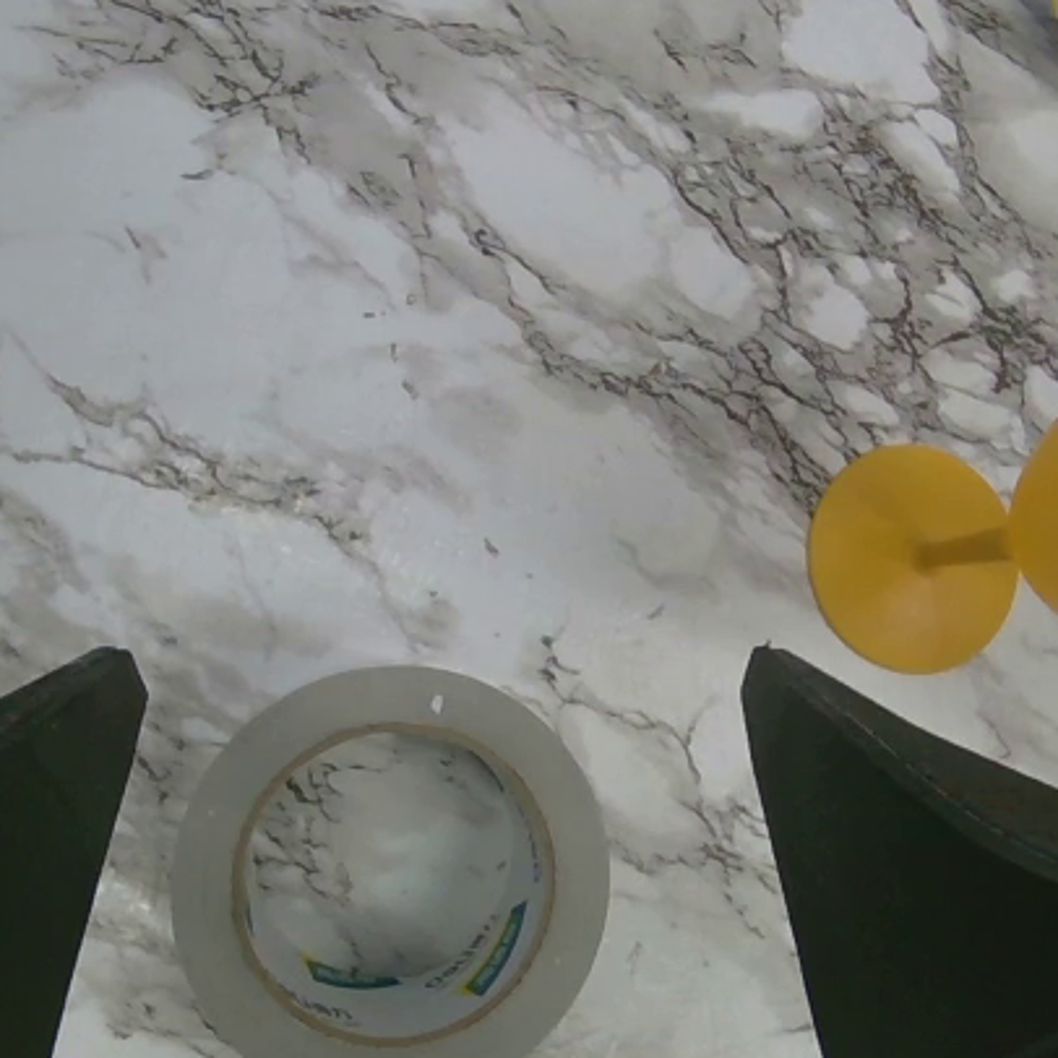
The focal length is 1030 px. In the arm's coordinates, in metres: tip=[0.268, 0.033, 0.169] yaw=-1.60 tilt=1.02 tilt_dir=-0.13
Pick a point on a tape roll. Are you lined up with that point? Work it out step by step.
Tape roll: pixel (379, 1038)
Spot straight below the gripper: (386, 678)
Gap right in the picture: about 0.000 m
Gap up in the picture: about -0.088 m
Picture right, in the arm's axes = (cos(yaw), sin(yaw)) = (cos(-1.60), sin(-1.60)) = (-0.029, -1.000)
Picture up, in the arm's axes = (-sin(yaw), cos(yaw)) = (1.000, -0.029)
Move = gap right * picture right + gap up * picture up = 0.000 * (-0.029, -1.000) + (-0.088) * (1.000, -0.029) = (-0.088, 0.003) m
Goal = tip + move = (0.268, 0.033) + (-0.088, 0.003) = (0.180, 0.036) m
Length of the move = sqrt((-0.088)^2 + 0.003^2) = 0.088 m
Lined up (within 0.02 m)? 0.088 >= 0.02, so no
